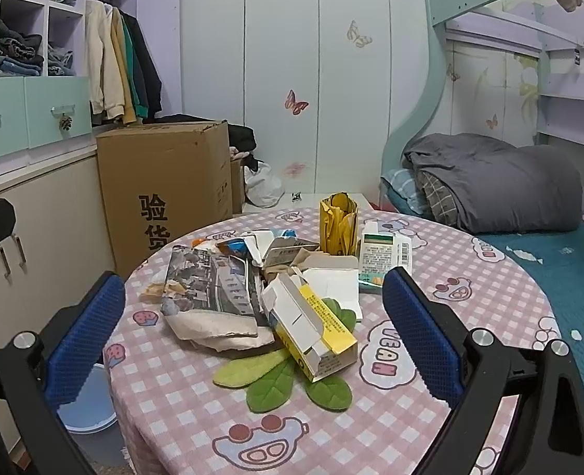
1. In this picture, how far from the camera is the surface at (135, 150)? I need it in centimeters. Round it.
~97cm
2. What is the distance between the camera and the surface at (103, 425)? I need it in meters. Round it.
~0.56m
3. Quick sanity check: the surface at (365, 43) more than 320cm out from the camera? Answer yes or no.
no
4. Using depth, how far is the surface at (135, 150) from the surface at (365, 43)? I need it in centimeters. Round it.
~128cm
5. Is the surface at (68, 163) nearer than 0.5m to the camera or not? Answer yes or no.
no
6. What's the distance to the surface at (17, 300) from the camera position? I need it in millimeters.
~642mm
